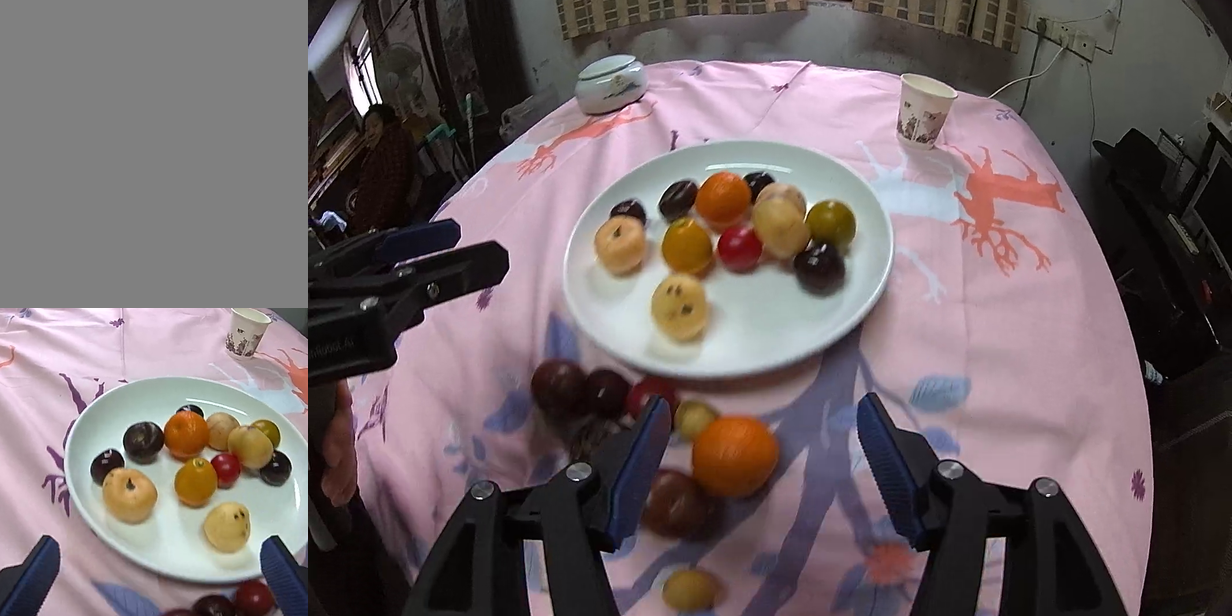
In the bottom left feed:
**From this vantage point, how far off is the white plate @ (285, 524), in inches?**
Around 10.3 in.

**Determine whether the yellow-orange fruit @ (195, 481) is wider than 2 in. Return a boolean.**
False

**What distance is the red fruit @ (253, 598) from the camera at, in inches?**
Around 7.7 in.

**Can you estimate how far the white plate @ (285, 524) is from the paper cup @ (247, 332), in inches?**
Around 13.0 in.

**Which is at less depth: the yellow-orange fruit @ (195, 481) or the paper cup @ (247, 332)?**
The yellow-orange fruit.

